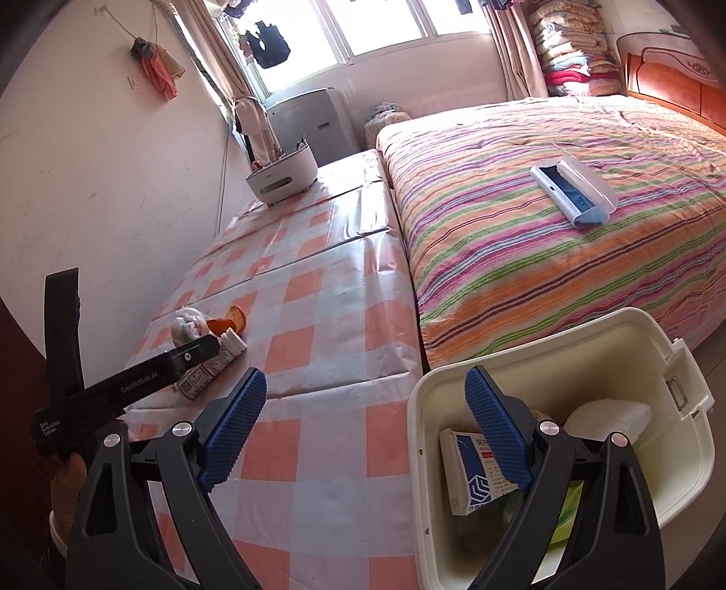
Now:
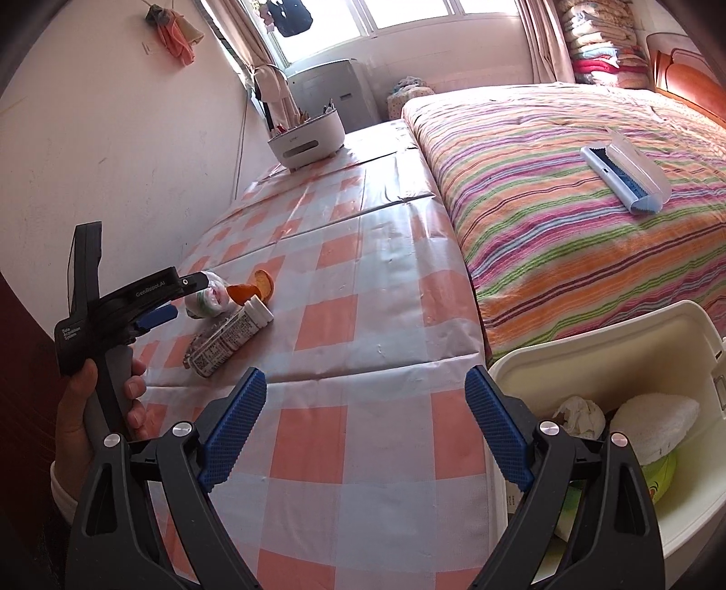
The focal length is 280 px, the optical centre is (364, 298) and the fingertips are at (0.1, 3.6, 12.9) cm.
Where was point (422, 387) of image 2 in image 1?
[360, 402]
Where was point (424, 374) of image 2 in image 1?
[362, 391]
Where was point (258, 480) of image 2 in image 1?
[232, 481]
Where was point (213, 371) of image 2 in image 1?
[196, 394]
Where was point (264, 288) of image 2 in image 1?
[238, 321]
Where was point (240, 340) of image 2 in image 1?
[219, 367]
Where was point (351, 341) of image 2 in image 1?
[307, 365]
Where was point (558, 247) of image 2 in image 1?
[494, 270]
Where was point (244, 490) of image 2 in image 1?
[222, 491]
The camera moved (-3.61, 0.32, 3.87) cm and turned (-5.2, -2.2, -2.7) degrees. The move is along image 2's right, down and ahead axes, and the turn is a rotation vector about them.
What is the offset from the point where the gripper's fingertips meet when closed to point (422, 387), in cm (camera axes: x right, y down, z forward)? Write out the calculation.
Same point in image 1: (360, 402)
Lens distortion: too large to triangulate
Depth ≈ 17.1 cm
Right of the camera ≈ 3.7 cm
Down from the camera ≈ 5.8 cm
Offset = (right, down, depth) - fingertips = (3.7, 5.8, 17.1) - (0.1, 3.6, 12.9) = (3.6, 2.2, 4.2) cm
Is that point where the fingertips would close? no
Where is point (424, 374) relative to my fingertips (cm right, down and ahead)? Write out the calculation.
Same point in image 1: (362, 391)
Lens distortion: small
Corrected for the turn = (362, 391) rotated by (5.2, 2.2, 2.7) degrees = (369, 364)
Disparity in x = 369 - 424 = -55 px
Pixels from centre = 369 - 364 = 5 px
Depth = (focal length * move right - pixels from centre * move ahead) / disparity = (280 * (-3.61) - 5 * 3.87) / (-55) = (-1010.8 - 19.35) / (-55) = -1030.15 / (-55) = 18.7 cm
Right of the camera ≈ 4.1 cm
Down from the camera ≈ 5.3 cm
Offset = (right, down, depth) - fingertips = (4.1, 5.3, 18.7) - (0.1, 3.6, 12.9) = (4.0, 1.7, 5.8) cm
Is that point where the fingertips would close? no
